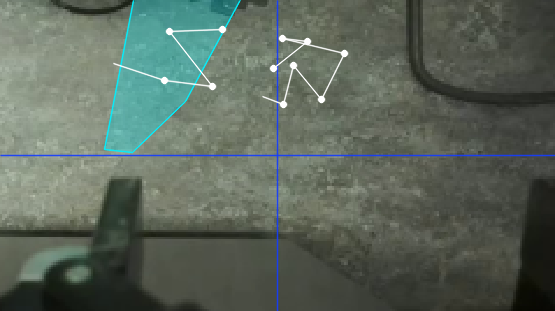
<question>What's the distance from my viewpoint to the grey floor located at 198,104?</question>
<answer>1.38m</answer>
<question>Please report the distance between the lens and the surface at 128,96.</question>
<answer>1.33m</answer>
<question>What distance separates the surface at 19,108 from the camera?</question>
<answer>1.26m</answer>
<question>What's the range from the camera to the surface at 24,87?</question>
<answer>1.25m</answer>
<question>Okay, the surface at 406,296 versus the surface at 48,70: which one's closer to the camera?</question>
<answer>the surface at 48,70</answer>
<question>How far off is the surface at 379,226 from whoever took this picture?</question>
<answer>1.58m</answer>
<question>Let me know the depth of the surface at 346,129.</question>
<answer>1.52m</answer>
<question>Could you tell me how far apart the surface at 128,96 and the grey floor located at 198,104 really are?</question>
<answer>0.14m</answer>
